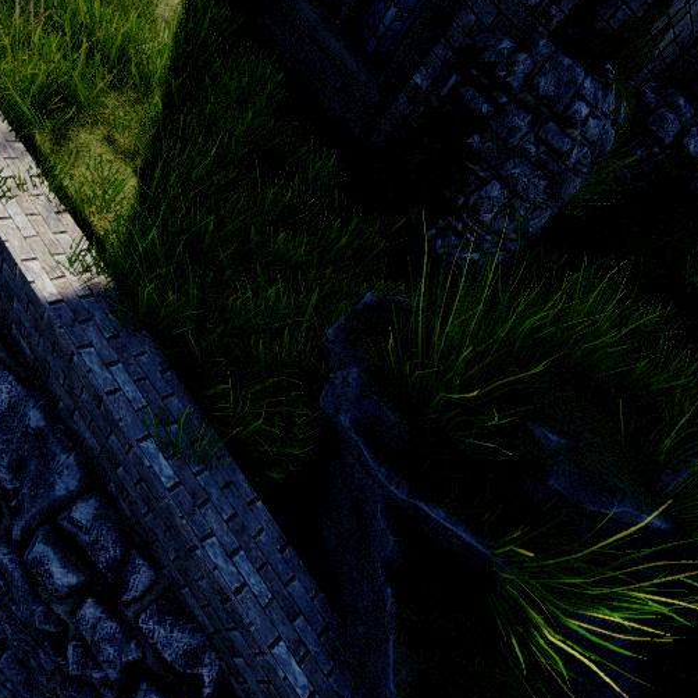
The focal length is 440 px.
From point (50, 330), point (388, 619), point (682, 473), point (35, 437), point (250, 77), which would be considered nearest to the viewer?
point (388, 619)

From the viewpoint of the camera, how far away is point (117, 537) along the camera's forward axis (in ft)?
11.4

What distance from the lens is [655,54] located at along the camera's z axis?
16.8 feet

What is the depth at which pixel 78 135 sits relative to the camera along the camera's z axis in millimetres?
4024

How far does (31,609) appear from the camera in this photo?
3480 mm

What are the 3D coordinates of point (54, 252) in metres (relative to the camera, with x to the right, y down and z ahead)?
(-2.13, -0.71, 3.27)

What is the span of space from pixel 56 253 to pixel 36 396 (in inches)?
47.8

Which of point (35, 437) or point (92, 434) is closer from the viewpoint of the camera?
point (92, 434)

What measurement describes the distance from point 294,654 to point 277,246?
3194mm

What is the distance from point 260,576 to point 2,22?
207 inches

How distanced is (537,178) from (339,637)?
459 centimetres

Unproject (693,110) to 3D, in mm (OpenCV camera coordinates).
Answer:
(4813, -3343, 5896)

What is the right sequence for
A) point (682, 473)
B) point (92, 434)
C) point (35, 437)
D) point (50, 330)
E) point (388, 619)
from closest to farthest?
1. point (388, 619)
2. point (682, 473)
3. point (50, 330)
4. point (92, 434)
5. point (35, 437)

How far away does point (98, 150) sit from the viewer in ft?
13.4

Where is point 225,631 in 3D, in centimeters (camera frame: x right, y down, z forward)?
(-80, 184, 305)

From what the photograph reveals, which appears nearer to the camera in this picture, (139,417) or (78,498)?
(139,417)

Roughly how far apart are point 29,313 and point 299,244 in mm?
2233

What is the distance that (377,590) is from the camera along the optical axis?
2.72m

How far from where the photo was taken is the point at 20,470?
141 inches

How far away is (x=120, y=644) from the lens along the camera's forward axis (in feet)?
10.9

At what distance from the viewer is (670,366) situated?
4020 mm

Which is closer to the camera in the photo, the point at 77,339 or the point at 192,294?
the point at 77,339

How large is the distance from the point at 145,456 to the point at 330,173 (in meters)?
3.99
